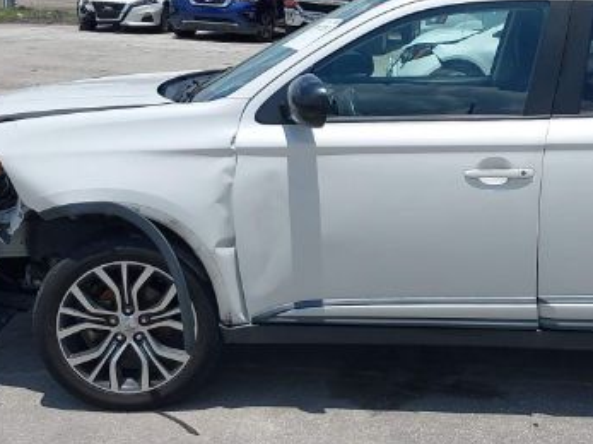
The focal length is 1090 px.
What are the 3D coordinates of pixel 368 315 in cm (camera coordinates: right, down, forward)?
(29, 37, 441)

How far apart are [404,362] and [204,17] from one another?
1832 cm

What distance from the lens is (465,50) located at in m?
4.59

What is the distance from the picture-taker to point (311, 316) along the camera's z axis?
4437 mm

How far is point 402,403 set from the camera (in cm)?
467

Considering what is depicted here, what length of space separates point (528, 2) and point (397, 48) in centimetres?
57

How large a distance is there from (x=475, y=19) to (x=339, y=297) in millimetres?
1278

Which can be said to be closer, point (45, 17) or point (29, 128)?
point (29, 128)

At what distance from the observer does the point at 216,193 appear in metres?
4.36

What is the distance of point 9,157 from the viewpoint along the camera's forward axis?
4.52 m

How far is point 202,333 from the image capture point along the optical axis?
4500 millimetres

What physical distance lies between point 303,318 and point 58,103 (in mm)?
1497

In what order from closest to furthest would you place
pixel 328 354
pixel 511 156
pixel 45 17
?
1. pixel 511 156
2. pixel 328 354
3. pixel 45 17

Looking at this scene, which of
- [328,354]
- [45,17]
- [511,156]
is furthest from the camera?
[45,17]

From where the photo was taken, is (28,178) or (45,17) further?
(45,17)

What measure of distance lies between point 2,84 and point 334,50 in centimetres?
1103

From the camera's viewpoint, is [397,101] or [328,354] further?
[328,354]

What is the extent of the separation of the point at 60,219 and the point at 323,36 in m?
1.31

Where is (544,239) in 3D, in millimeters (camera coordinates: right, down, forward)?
(972, 72, 4216)

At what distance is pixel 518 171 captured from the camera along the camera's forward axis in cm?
417

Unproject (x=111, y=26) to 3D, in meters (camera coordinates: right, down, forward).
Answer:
(-4.06, -4.35, 24.64)

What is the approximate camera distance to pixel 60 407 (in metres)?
4.74

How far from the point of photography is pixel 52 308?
4533mm
